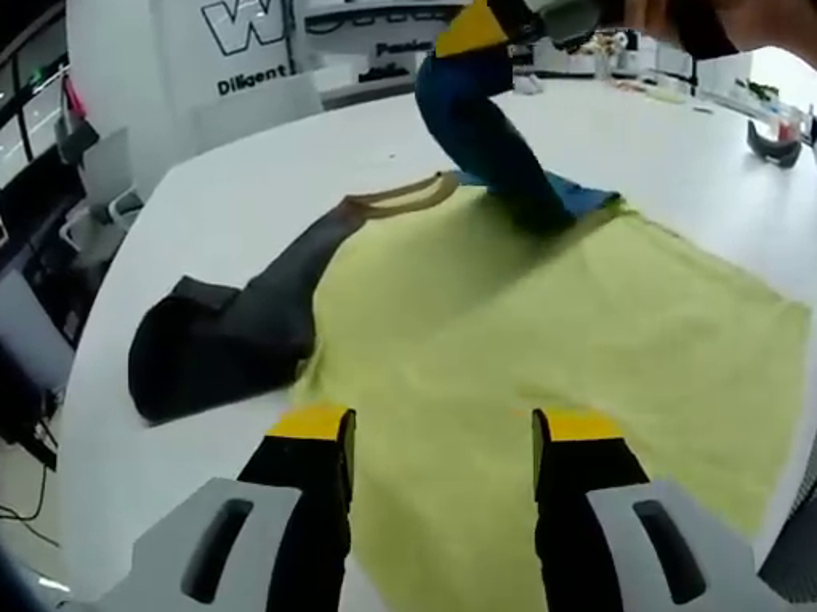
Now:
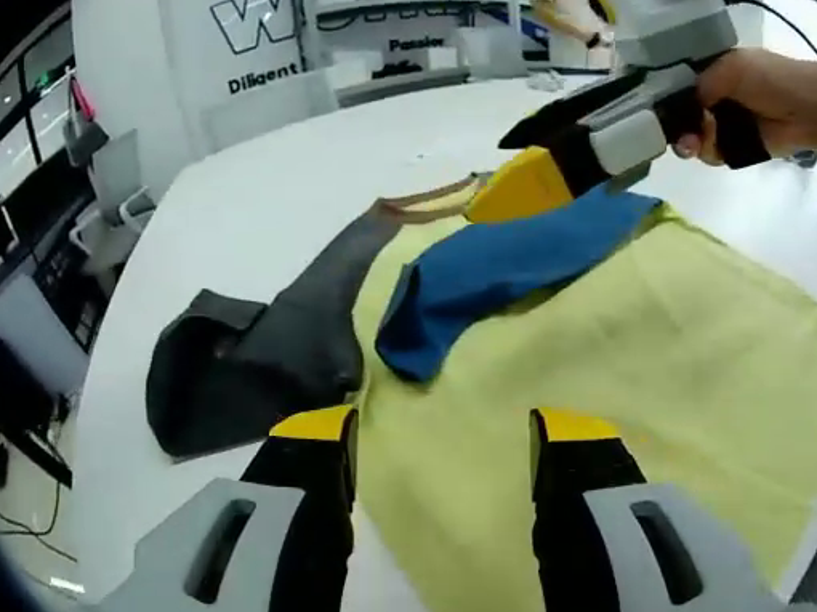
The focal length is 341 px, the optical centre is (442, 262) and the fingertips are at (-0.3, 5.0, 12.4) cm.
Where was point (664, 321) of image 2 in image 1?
[622, 312]
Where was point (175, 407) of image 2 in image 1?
[154, 379]
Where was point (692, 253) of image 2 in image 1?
[649, 246]
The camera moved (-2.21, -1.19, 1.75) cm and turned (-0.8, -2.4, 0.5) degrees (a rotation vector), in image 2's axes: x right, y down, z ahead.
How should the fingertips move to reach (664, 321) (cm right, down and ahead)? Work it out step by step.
Same point in image 1: (622, 312)
Lens distortion: too large to triangulate
Depth ≈ 18.9 cm
Right of the camera ≈ 14.7 cm
Down from the camera ≈ 3.9 cm
From the fingertips = (right, down, depth) − fingertips = (14.7, 3.9, 18.9) − (-0.3, 5.0, 12.4) = (15.0, -1.1, 6.5) cm
Between the fingers? no
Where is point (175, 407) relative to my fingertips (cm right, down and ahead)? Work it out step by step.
Same point in image 1: (154, 379)
Lens distortion: too large to triangulate
Depth ≈ 14.8 cm
Right of the camera ≈ -16.7 cm
Down from the camera ≈ 9.1 cm
From the fingertips = (right, down, depth) − fingertips = (-16.7, 9.1, 14.8) − (-0.3, 5.0, 12.4) = (-16.4, 4.1, 2.4) cm
Between the fingers? no
